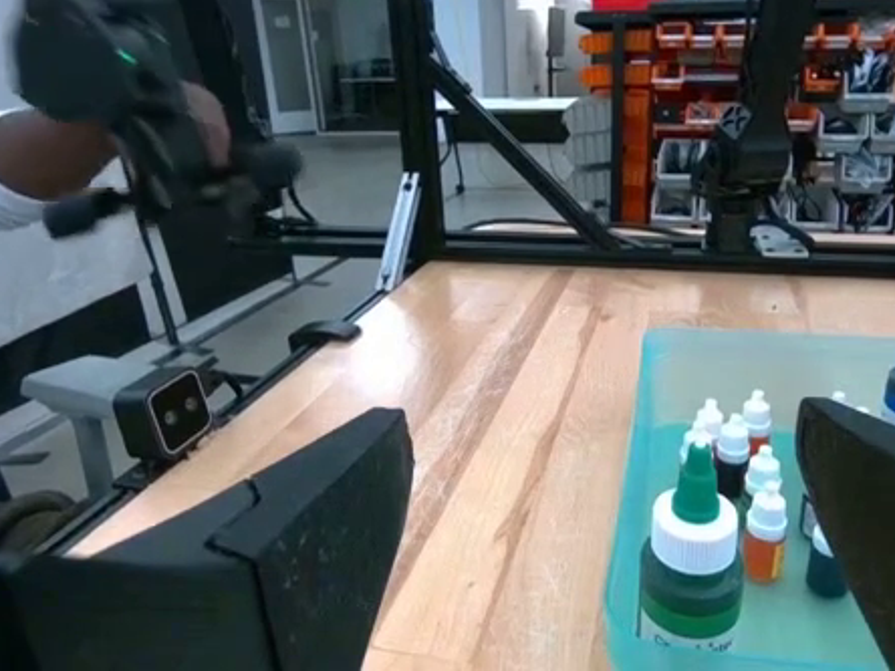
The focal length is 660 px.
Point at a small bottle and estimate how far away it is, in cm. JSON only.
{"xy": [769, 512], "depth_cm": 29.1}
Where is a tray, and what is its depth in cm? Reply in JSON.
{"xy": [805, 631], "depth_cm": 27.9}
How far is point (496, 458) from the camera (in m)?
0.41
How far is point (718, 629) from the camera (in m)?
0.21
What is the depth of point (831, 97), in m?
1.96
